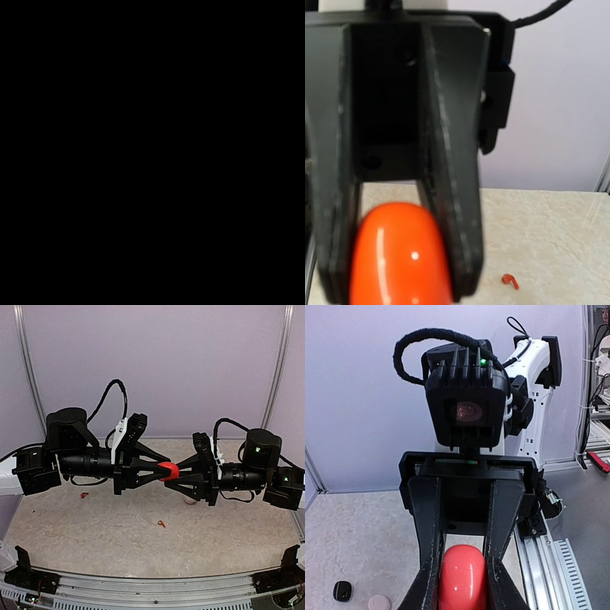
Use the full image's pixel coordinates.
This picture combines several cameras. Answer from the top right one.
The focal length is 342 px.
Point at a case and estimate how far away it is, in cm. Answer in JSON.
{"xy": [399, 268], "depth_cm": 6.3}
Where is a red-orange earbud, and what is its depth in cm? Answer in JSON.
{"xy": [509, 281], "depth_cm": 54.0}
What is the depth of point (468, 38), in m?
0.102
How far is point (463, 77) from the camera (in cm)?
9.3
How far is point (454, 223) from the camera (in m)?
0.069
